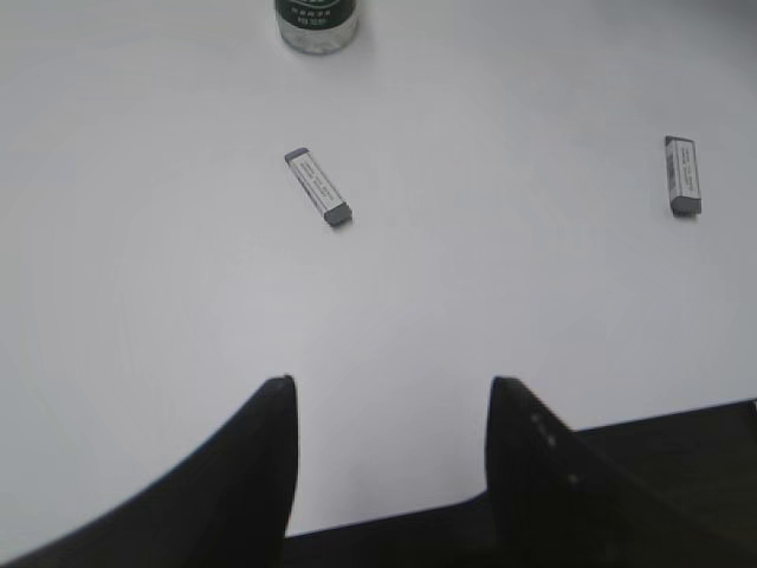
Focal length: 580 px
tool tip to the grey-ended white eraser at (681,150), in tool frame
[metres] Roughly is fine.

Right: 0.20 meters / up: 0.00 meters / forward: 0.29 meters.

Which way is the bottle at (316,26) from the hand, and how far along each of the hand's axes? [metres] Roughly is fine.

Left: 0.05 meters / up: 0.08 meters / forward: 0.33 meters.

